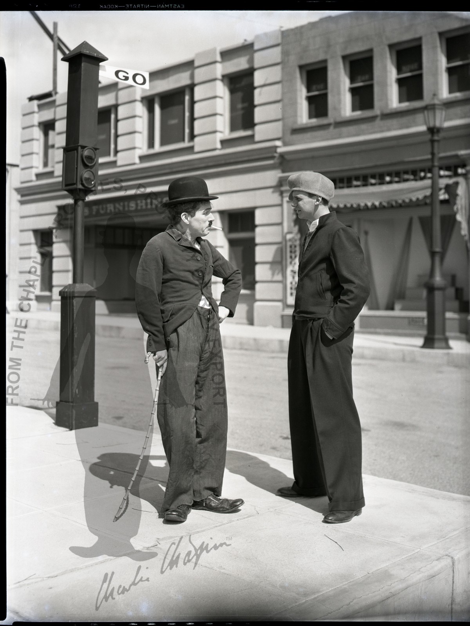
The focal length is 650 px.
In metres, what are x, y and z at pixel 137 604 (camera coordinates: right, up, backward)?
(-0.37, -1.10, -2.43)

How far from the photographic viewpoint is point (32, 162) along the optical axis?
4270mm

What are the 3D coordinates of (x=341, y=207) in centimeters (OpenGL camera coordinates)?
(262, 260, -1591)

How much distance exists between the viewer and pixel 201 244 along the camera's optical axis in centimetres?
361

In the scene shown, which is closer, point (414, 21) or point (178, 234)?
point (178, 234)

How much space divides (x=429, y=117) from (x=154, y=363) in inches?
428

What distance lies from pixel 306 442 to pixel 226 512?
0.64 meters

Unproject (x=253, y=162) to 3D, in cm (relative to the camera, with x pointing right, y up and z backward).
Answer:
(44, 365, -1570)

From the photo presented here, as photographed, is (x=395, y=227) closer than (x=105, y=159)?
No

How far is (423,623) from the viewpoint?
95.2 inches

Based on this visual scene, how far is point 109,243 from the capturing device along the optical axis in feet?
14.3

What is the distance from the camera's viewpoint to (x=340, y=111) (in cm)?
1598

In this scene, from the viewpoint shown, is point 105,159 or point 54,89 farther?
point 105,159

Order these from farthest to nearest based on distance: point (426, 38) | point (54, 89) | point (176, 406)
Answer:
point (426, 38) > point (54, 89) > point (176, 406)

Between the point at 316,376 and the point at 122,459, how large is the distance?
1.72 meters

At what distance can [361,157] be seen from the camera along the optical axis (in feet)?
51.6

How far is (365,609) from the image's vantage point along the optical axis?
8.14 ft

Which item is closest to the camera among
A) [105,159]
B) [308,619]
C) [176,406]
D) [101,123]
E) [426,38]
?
[308,619]

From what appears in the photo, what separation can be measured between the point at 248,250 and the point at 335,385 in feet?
42.6

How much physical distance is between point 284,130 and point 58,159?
11946 mm

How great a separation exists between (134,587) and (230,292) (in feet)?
5.67

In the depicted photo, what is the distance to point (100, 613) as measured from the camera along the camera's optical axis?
238cm

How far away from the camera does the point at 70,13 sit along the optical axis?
2684mm
